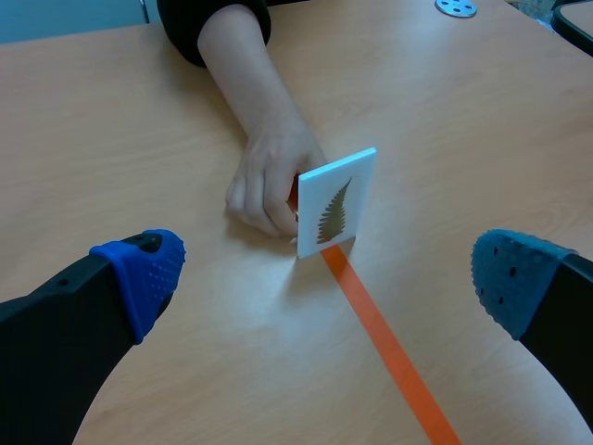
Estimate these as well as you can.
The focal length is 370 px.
d_depth(pixel column 116, row 205, pixel column 249, row 381): 0.07m
camera distance difference pixel column 98, row 102 vs pixel column 317, row 386: 0.14m
depth reading for pixel column 506, row 369: 0.29m
nearer to lens (pixel column 432, row 144 / pixel column 314, row 165): Pixel column 314, row 165
